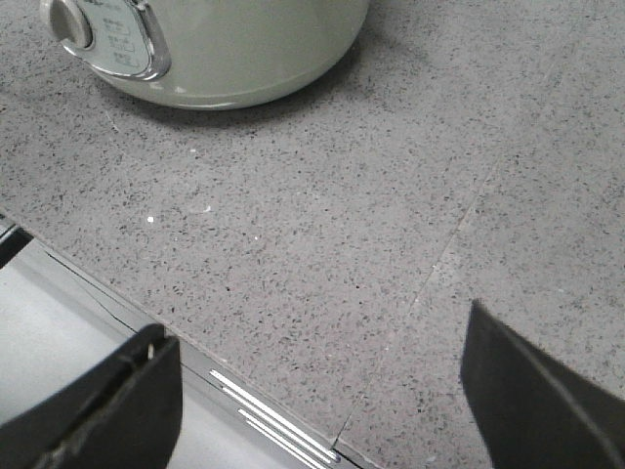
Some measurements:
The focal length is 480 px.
How far off is the surface at (x=171, y=423) from whoever took this picture?
(A) 0.199 metres
(B) 0.110 metres
(C) 0.362 metres
(D) 0.656 metres
B
Say the depth of the surface at (x=187, y=289).
(A) 0.302 metres
(B) 0.105 metres
(C) 0.512 metres
(D) 0.178 metres
A
Checking: how far is the surface at (x=83, y=106) from my camera right now?
(A) 0.381 metres
(B) 0.735 metres
A
